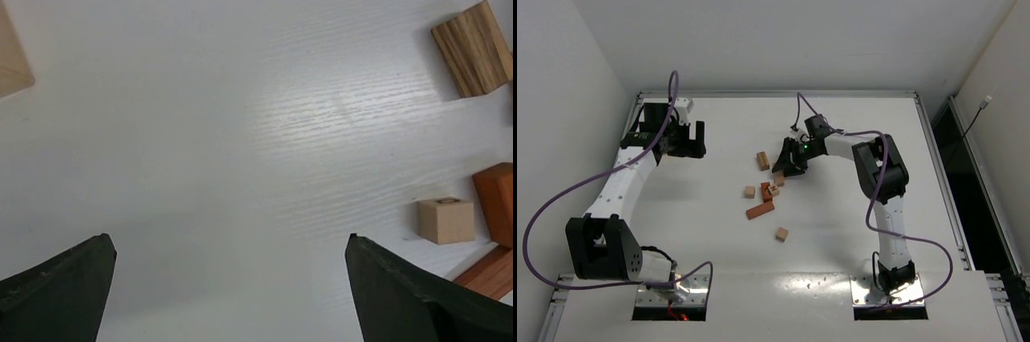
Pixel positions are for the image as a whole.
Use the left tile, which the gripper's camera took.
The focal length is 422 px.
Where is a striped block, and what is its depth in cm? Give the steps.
Pixel: (477, 47)
Opposite edges: (457, 13), (493, 89)
Size in pixels = √((493 − 457)² + (89 − 13)²) = 84 px
Real size ≈ 6.0 cm
Distance from the camera = focal length × real size ÷ size in pixels = 422 × 6.0 ÷ 84 = 30.1 cm
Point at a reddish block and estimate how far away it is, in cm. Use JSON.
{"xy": [505, 205], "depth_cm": 31.2}
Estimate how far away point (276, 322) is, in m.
0.336
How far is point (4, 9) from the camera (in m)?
0.290
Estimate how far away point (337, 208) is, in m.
0.330
